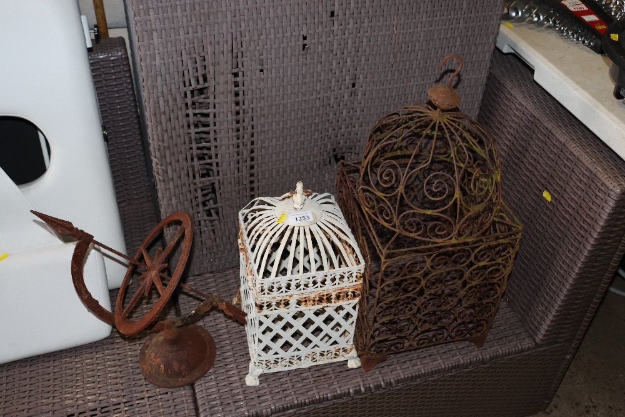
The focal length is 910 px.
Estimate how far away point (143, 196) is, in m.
1.956
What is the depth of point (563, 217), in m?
1.559
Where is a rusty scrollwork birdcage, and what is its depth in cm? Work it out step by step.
Pixel: (427, 227)
Edges: (425, 345), (447, 57)
Size in the image = √((447 − 425)² + (345 − 57)²) = 289 px
True size ≈ 50.4 cm
Distance from the camera = focal length × true size ÷ size in the image = 910 × 50.4 ÷ 289 = 158.7 cm
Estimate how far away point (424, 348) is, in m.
1.660
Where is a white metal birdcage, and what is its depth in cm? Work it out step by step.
Pixel: (299, 283)
Edges: (297, 185), (300, 366)
Size in the image = √((300 − 297)² + (366 − 185)²) = 181 px
True size ≈ 29.8 cm
Distance from the camera = focal length × true size ÷ size in the image = 910 × 29.8 ÷ 181 = 149.8 cm
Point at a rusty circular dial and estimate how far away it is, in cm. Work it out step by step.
Pixel: (154, 274)
Edges: (122, 332), (186, 214)
Size in the image = √((186 − 122)² + (332 − 214)²) = 134 px
True size ≈ 21.7 cm
Distance from the camera = focal length × true size ÷ size in the image = 910 × 21.7 ÷ 134 = 147.4 cm
